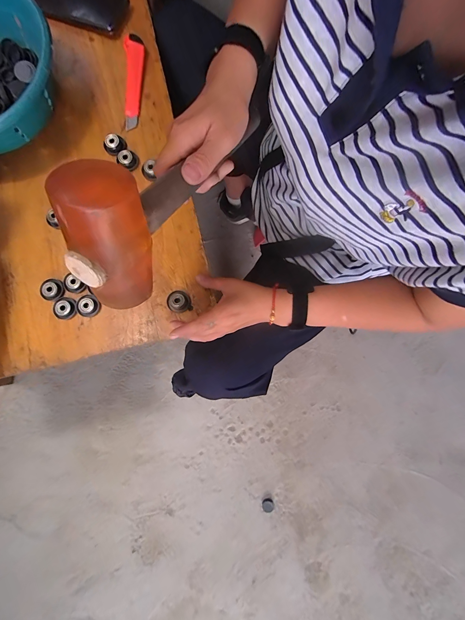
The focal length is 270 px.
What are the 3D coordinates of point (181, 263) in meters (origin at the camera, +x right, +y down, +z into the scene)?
(-0.077, -0.072, 0.419)

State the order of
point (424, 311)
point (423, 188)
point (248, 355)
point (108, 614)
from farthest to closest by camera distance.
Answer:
point (108, 614)
point (248, 355)
point (424, 311)
point (423, 188)

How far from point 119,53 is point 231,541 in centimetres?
118.2

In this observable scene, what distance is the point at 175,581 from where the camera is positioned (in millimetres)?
782

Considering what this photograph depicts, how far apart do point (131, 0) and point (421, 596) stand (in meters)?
1.606

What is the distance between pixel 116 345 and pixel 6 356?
0.520 ft

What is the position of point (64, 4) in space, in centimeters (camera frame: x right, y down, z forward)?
(-28.1, -51.1, 45.8)

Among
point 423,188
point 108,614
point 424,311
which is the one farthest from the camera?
point 108,614

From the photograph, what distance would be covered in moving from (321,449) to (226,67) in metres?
0.941

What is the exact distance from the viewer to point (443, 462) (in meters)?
0.887

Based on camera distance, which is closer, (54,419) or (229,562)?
(229,562)

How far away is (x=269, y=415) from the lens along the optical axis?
0.872m

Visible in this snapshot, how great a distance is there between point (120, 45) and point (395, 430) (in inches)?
46.97

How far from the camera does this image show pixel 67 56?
0.468m

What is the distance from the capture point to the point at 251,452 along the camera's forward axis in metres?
0.848

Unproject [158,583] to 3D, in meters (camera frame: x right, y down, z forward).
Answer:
(-0.210, 0.778, 0.779)

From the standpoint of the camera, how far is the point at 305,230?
0.433m

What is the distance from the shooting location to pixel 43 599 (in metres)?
0.784

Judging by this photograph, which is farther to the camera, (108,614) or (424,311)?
(108,614)

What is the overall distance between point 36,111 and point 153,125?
0.543ft

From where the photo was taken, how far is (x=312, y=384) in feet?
2.911

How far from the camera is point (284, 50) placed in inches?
9.59

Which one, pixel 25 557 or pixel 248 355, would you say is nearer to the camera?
pixel 248 355
